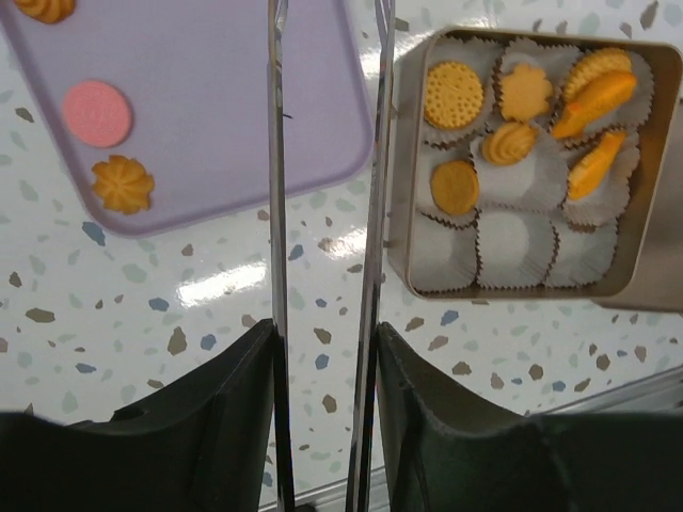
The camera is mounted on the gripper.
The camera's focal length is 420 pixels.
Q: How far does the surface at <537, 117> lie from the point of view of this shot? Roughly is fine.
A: 32 cm
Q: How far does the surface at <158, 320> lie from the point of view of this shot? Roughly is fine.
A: 34 cm
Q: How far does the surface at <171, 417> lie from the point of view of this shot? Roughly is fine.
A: 7 cm
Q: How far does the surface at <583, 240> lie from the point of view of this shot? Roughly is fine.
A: 35 cm
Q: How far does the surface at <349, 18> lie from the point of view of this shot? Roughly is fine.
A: 29 cm
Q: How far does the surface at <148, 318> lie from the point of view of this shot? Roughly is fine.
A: 34 cm
